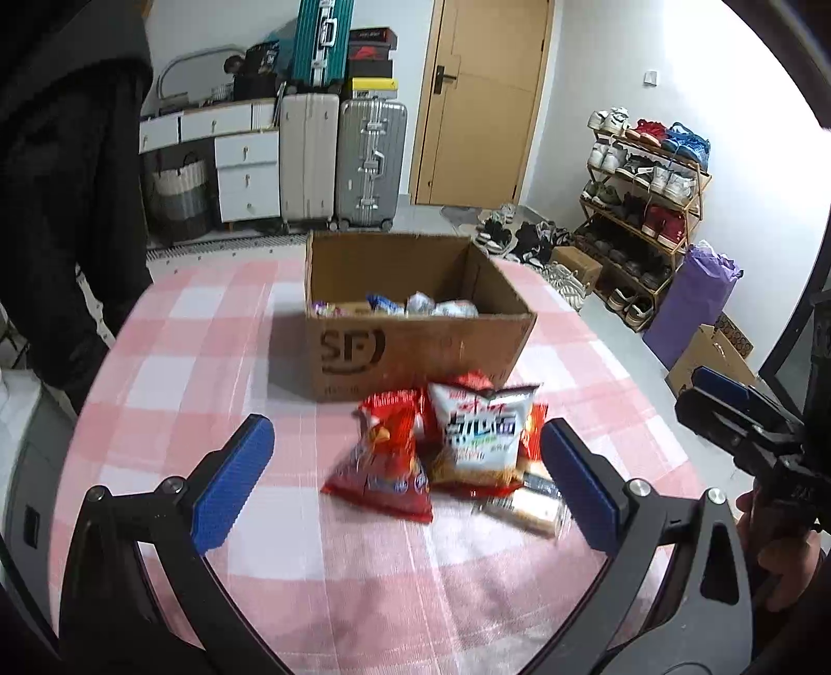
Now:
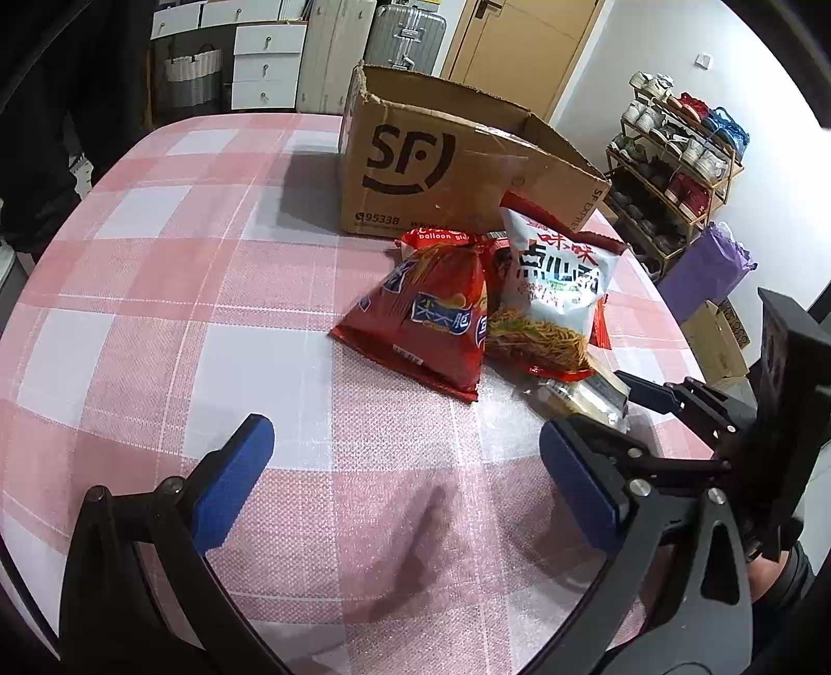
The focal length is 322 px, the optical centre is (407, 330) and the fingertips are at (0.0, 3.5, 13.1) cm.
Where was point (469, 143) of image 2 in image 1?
[395, 330]
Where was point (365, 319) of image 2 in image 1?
[341, 481]
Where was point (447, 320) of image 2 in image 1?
[390, 487]
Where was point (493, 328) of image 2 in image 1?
[434, 477]
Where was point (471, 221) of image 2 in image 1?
[417, 375]
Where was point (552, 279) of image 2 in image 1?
[473, 438]
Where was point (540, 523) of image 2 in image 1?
[494, 600]
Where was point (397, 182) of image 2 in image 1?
[348, 366]
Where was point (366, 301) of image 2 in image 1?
[340, 470]
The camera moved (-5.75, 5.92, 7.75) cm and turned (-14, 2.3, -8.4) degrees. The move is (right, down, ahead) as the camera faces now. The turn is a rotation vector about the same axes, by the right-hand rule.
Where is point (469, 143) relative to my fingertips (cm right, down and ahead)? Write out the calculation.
Match in image 1: (395, 330)
Lens distortion: too large to triangulate
Estimated depth: about 19.5 cm
Right of the camera: about 4.3 cm
Down from the camera: about -13.1 cm
Offset = (right, down, depth) - fingertips = (4.3, -13.1, 19.5) - (0.0, 3.5, 13.1) = (4.3, -16.6, 6.4) cm
Is that point where the fingertips would close? no
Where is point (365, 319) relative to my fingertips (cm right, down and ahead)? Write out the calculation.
Match in image 1: (341, 481)
Lens distortion: too large to triangulate
Estimated depth: about 18.9 cm
Right of the camera = (x - centre x) * depth / focal length = (365 - 407) * 18.9 / 322 = -2.5 cm
Down from the camera = (y - centre y) * depth / focal length = (319 - 330) * 18.9 / 322 = -0.6 cm
Offset = (right, down, depth) - fingertips = (-2.5, -0.6, 18.9) - (0.0, 3.5, 13.1) = (-2.5, -4.1, 5.8) cm
Is that point where the fingertips would close? no
